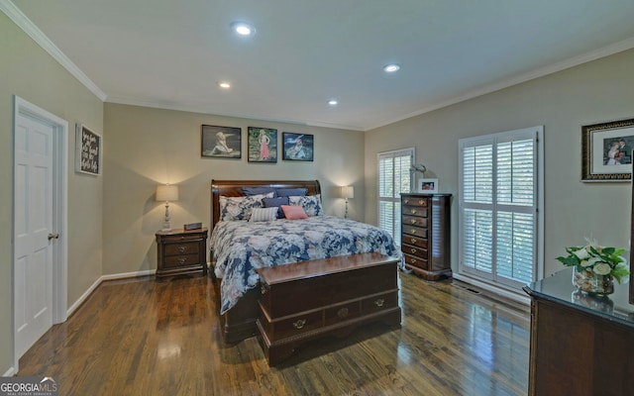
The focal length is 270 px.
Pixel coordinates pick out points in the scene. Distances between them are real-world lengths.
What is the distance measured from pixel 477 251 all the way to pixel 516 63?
2.35 meters

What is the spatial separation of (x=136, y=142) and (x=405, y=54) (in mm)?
3991

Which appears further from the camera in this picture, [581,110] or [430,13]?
[581,110]

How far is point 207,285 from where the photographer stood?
3.82 metres

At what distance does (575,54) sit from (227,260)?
4.03 meters

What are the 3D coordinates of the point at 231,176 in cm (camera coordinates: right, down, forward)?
(-153, -38, 475)

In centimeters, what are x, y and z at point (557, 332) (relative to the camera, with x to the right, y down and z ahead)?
(105, 58, 116)

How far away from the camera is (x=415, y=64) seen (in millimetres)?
2879

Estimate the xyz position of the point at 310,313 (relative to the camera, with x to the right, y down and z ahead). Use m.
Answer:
(-0.06, 1.00, 2.30)

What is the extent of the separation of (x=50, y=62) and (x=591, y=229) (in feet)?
18.1

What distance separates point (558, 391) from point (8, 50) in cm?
391

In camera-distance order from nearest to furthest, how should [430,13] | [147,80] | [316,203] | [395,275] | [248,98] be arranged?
[430,13] → [395,275] → [147,80] → [248,98] → [316,203]

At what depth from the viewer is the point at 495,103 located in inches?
137

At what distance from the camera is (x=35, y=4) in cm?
193

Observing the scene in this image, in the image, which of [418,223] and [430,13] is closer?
[430,13]

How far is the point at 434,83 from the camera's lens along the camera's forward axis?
11.1 feet

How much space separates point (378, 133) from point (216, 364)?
193 inches

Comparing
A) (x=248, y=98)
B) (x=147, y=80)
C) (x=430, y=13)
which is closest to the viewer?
(x=430, y=13)

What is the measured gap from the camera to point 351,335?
2551mm

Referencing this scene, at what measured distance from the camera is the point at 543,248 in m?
3.02

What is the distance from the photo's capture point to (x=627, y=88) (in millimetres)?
2451

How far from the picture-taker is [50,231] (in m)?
2.62

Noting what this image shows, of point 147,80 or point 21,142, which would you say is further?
point 147,80
